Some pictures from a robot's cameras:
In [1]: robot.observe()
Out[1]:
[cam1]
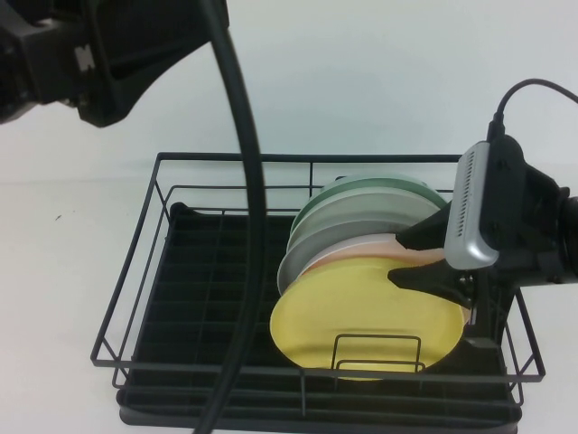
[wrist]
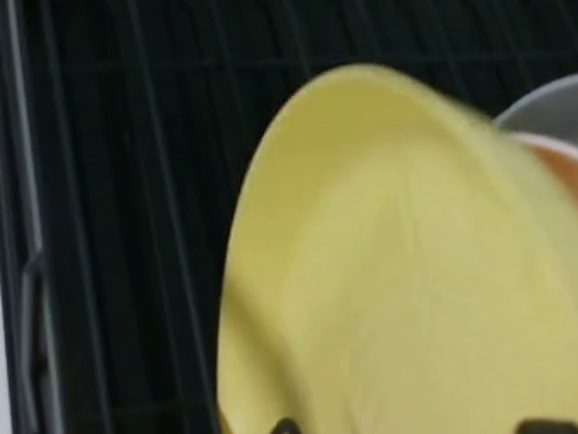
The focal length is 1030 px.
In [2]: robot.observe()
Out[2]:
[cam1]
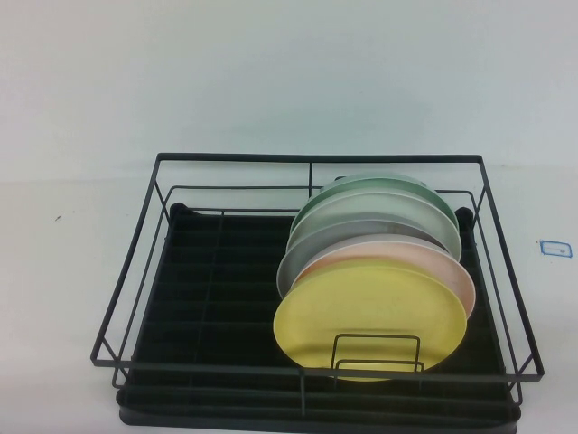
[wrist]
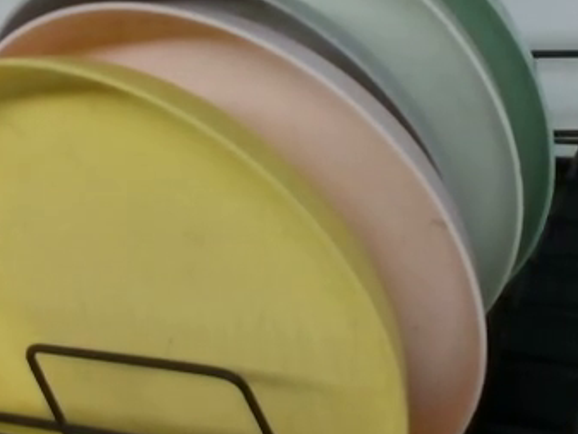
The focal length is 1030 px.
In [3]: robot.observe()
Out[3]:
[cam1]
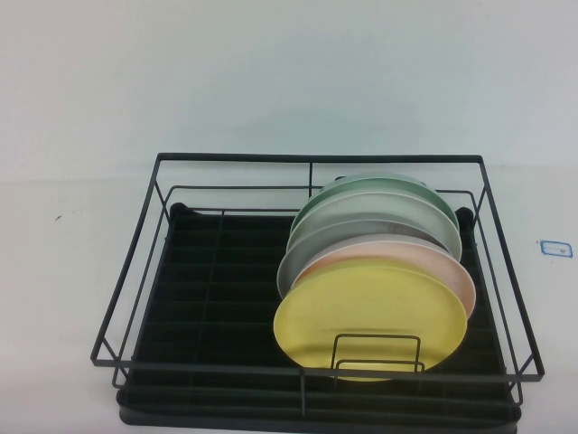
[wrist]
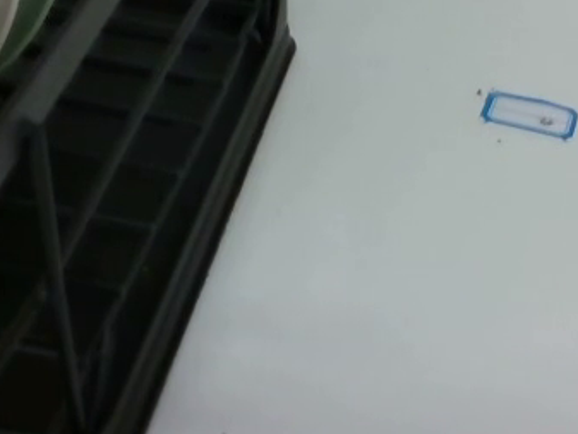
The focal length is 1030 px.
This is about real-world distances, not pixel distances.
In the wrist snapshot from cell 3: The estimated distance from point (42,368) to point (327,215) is 13.0 cm.
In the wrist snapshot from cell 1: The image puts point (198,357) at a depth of 29.9 cm.
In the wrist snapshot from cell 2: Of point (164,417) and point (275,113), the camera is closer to point (275,113).
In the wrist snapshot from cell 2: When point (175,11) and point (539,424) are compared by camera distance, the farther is point (539,424).
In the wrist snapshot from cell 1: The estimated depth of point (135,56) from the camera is 34.8 cm.
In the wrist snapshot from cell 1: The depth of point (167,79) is 34.7 cm.
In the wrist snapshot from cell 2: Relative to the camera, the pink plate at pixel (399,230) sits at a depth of 29.1 cm.
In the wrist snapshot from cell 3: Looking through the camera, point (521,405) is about 32.8 cm away.
